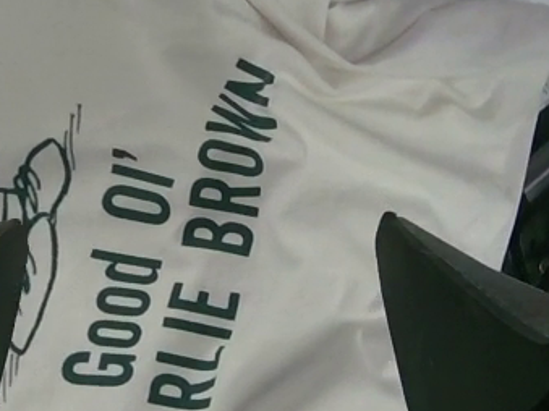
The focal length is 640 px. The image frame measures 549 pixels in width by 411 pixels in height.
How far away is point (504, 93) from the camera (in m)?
0.36

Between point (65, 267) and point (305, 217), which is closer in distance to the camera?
point (65, 267)

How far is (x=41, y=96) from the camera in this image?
0.23 meters

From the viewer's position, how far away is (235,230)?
0.28m

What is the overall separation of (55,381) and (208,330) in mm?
66

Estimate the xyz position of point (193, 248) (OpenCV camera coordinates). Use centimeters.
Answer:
(-3.5, 1.8, 27.2)

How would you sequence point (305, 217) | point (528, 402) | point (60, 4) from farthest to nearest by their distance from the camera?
point (305, 217)
point (60, 4)
point (528, 402)

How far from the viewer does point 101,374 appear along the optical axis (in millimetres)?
256

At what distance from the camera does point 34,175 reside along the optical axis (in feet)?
0.75

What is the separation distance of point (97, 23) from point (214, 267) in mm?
114

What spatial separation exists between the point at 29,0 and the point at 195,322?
14.7cm

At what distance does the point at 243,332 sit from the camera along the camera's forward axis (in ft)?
0.94

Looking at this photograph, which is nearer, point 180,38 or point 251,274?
point 180,38

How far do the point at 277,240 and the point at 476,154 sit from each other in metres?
0.14

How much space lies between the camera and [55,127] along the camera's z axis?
0.23 m

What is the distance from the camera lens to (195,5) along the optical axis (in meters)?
0.26

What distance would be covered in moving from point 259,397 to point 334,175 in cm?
11.0

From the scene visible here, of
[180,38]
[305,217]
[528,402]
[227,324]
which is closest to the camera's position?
[528,402]

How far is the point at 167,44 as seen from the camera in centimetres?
25.1

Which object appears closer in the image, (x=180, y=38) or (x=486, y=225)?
(x=180, y=38)

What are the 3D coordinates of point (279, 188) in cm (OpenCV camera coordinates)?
(0.2, -0.8, 29.4)

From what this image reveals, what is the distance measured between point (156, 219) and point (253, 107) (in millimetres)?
66

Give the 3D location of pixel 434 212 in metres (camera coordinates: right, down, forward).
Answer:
(0.085, 0.003, 0.353)
